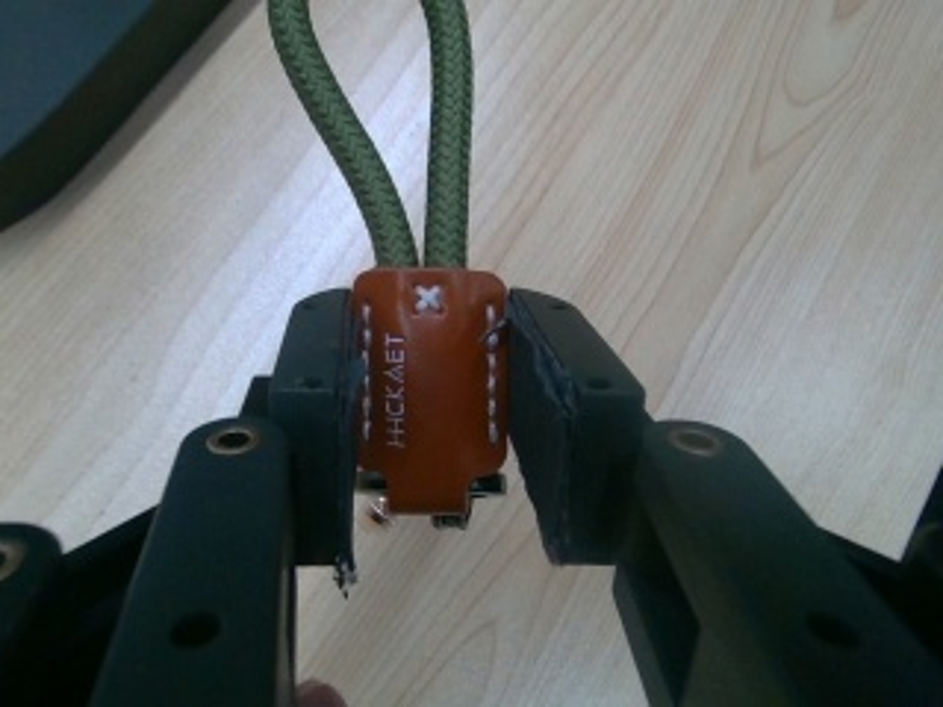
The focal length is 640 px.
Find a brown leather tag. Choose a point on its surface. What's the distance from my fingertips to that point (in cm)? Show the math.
Where the fingertips would meet: pixel (417, 326), depth ≈ 10.8 cm
Brown leather tag: pixel (428, 313), depth ≈ 9.3 cm
Forward = object depth − fingertip depth = 9.3 − 10.8 = -1.5 cm
Right of the fingertips ≈ 0.1 cm
Down from the fingertips ≈ -0.1 cm
Distance = √(forward² + right² + down²) = √((-1.5)² + 0.1² + (-0.1)²) = 1.5 cm
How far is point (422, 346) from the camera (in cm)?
9.3
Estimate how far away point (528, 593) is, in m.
0.19
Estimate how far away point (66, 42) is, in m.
0.21
